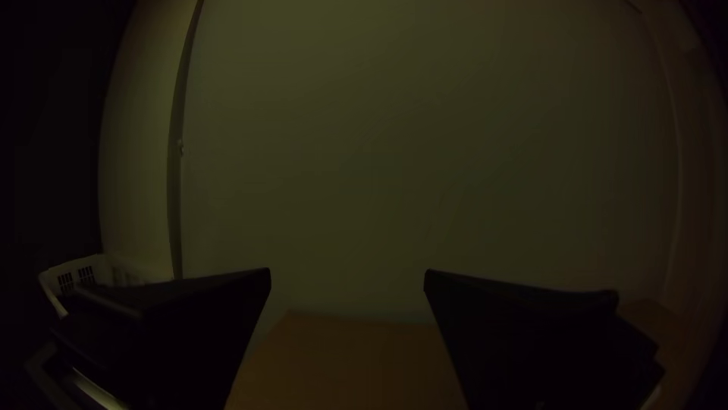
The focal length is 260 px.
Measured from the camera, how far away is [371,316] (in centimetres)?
57.4

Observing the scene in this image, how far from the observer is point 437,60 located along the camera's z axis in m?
0.487

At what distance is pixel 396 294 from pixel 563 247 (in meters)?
0.451

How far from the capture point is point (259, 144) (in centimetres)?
57.0

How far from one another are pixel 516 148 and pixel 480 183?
0.125 metres

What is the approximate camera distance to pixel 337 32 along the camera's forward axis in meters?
0.512

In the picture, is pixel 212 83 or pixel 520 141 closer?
pixel 520 141

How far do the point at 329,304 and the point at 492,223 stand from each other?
0.415 metres

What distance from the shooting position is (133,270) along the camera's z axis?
2.360 feet

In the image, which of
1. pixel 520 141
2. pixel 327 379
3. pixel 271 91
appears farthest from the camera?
pixel 271 91

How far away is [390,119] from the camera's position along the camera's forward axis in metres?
0.522

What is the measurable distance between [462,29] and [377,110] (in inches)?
11.92

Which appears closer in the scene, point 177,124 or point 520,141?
point 520,141

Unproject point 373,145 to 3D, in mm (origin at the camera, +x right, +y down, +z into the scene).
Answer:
(54, -130, 533)

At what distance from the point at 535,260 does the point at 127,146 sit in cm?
128.3

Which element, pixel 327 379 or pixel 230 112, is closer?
pixel 327 379

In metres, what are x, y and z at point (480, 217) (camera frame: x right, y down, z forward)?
(0.287, 0.021, 0.517)

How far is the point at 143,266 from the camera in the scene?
2.313 feet

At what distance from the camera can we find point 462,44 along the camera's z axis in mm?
471

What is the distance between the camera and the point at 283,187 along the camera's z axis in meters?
0.572

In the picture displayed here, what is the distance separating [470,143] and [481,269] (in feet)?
0.919

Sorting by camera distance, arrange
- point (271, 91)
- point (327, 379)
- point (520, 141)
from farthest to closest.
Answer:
point (271, 91) > point (520, 141) > point (327, 379)

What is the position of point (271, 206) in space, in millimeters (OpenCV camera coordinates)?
(-174, -3, 581)
